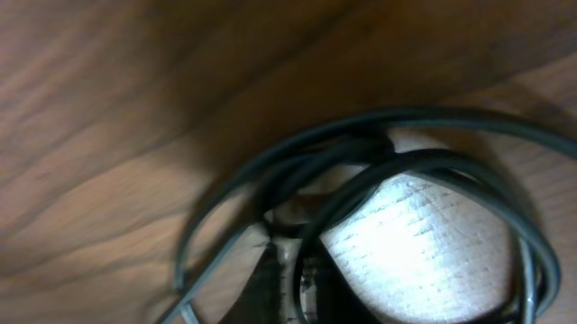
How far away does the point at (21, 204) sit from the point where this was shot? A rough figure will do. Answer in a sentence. The estimated depth of the point at (21, 204) from the camera is 12 cm.
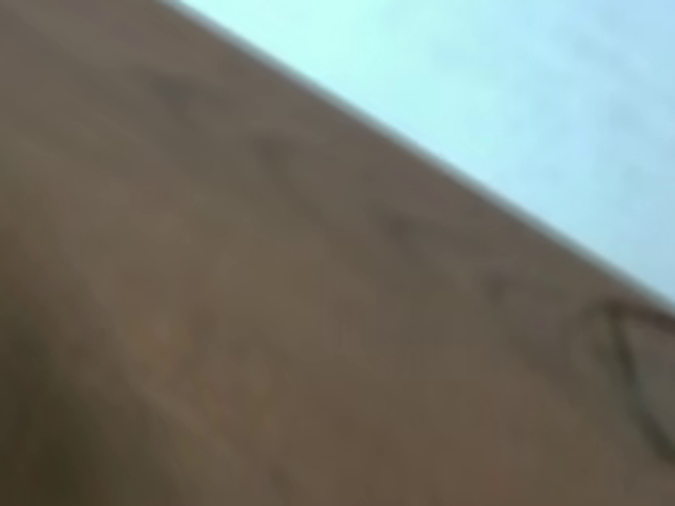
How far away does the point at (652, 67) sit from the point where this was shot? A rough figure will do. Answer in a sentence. The estimated depth of the point at (652, 67) from the camera is 67 cm.
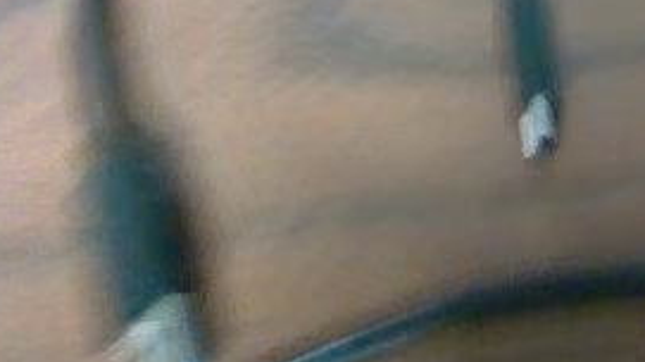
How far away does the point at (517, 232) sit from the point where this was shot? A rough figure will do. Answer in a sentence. The estimated depth of the point at (517, 232) from the camera is 12 cm.
